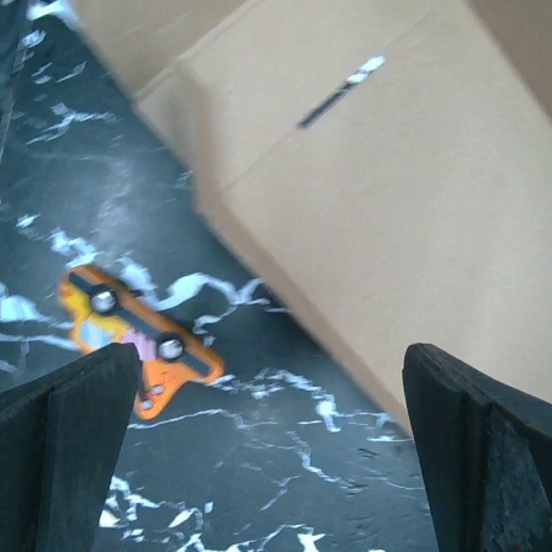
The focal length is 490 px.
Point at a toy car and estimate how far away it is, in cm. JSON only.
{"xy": [110, 313], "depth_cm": 23.4}
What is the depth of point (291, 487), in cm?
27.8
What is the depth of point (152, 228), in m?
0.254
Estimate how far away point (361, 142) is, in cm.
26.4
